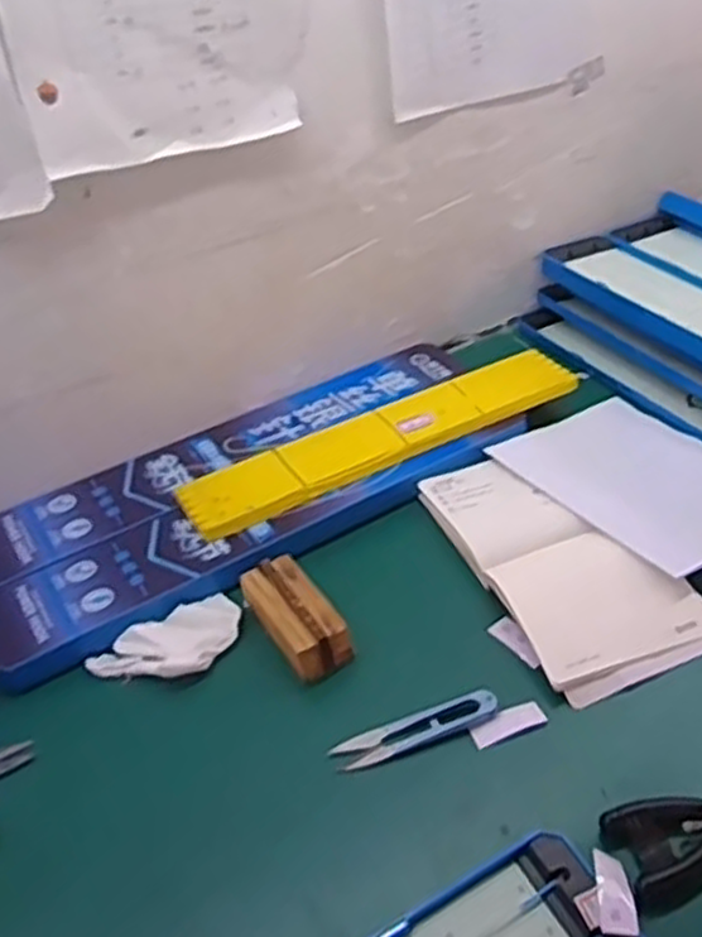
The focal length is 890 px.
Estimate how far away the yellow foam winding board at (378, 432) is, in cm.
74.6
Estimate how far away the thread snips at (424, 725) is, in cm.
54.7
